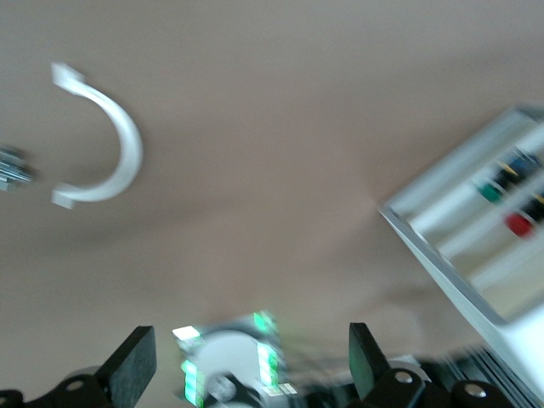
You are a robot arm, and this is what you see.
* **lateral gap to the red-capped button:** 325 millimeters to the right
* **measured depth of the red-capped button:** 418 millimeters
